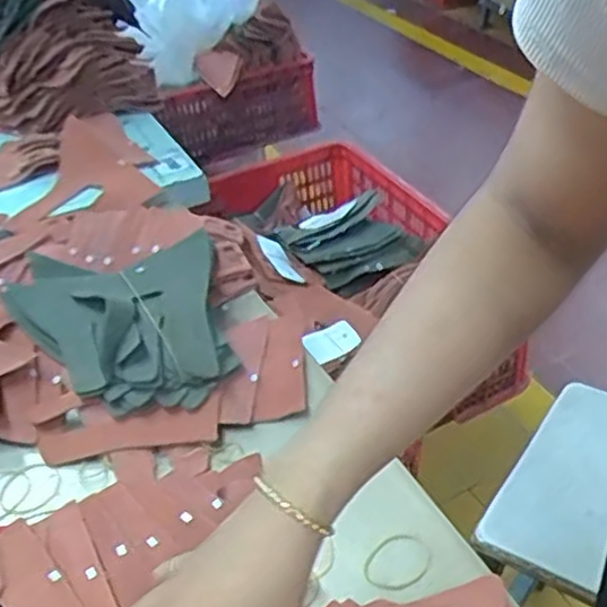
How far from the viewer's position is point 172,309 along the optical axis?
73.9cm

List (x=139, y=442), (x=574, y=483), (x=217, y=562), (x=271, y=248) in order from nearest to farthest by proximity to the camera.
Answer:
(x=217, y=562)
(x=139, y=442)
(x=574, y=483)
(x=271, y=248)

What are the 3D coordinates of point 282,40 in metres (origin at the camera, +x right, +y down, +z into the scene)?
(-0.044, -0.590, 1.782)

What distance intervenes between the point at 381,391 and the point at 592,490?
53.9 cm

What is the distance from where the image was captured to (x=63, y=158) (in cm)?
102.0

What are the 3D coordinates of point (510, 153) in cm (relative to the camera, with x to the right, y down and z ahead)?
(10.8, -7.9, 39.9)

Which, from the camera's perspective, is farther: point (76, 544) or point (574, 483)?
point (574, 483)

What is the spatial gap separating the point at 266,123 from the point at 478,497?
1.018 m

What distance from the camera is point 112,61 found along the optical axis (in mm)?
1086

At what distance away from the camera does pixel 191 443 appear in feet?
2.143

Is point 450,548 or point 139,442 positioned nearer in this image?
point 450,548

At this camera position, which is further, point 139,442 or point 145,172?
point 145,172

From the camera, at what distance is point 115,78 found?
3.602 feet

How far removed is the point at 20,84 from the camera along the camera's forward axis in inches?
40.77

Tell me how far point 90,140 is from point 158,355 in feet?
1.598

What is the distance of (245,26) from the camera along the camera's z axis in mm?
1682

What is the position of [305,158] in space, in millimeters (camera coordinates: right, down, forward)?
(7, -262, 1429)

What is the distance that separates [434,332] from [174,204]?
2.120ft

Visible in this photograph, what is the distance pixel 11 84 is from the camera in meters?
1.039

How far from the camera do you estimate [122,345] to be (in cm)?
69.2

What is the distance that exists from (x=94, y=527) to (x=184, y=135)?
1360mm

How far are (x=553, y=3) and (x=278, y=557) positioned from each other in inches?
10.94

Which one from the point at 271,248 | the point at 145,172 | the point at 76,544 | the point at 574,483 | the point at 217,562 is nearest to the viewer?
the point at 217,562
